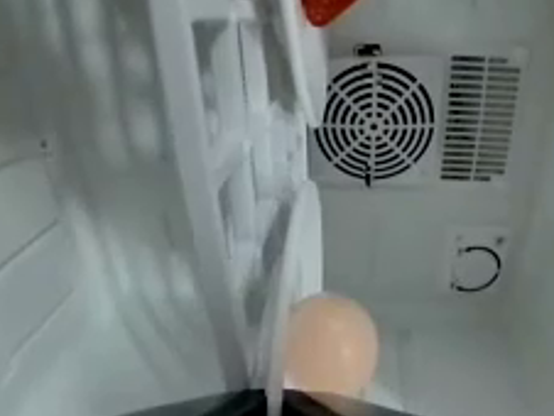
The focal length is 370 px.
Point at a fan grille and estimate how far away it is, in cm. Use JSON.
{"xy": [378, 123], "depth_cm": 23.0}
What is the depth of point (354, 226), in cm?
27.8
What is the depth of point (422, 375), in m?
0.252
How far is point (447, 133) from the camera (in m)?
0.232
